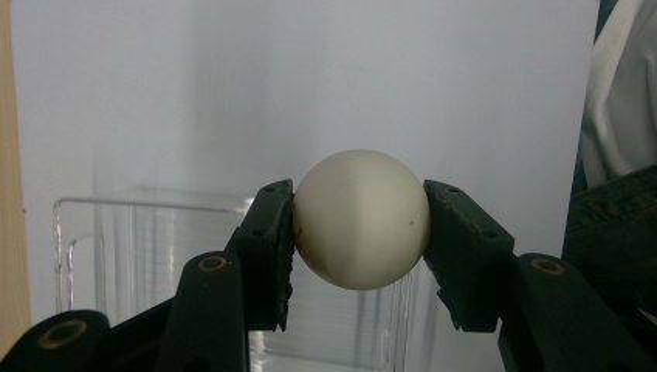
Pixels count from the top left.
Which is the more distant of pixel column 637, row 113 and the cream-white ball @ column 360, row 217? Pixel column 637, row 113
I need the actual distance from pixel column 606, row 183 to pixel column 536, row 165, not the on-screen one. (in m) 0.121 m
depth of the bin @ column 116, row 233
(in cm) 33.5 cm
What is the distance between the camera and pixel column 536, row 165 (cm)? 26.9 cm
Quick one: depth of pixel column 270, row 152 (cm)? 30.0 cm
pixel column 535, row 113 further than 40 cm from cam No
